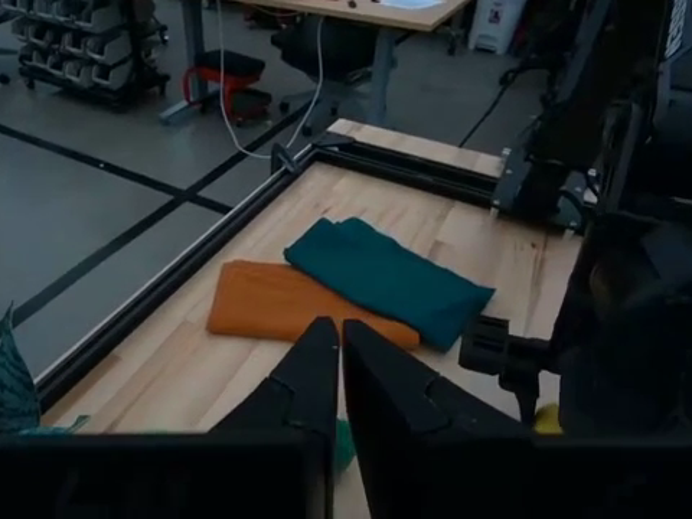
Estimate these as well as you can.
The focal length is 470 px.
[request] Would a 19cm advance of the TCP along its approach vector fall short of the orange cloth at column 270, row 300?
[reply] yes
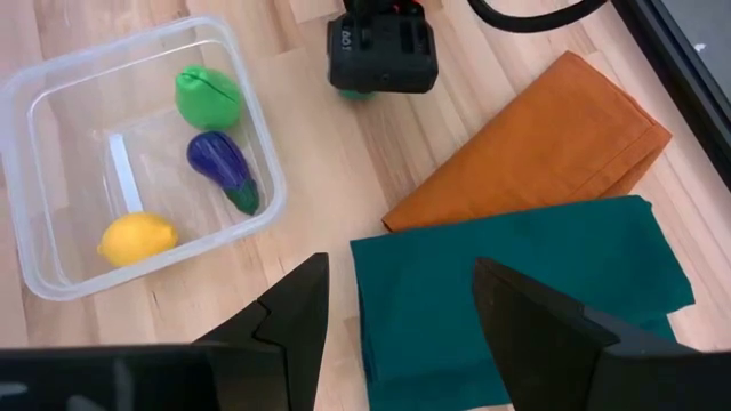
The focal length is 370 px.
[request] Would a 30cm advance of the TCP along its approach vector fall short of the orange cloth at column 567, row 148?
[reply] no
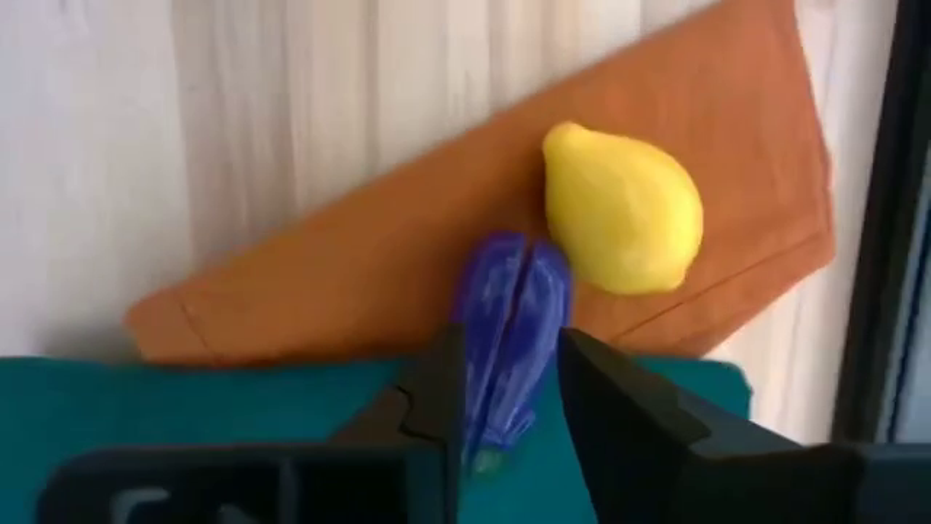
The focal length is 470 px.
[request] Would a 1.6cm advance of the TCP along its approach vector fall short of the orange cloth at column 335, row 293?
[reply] yes
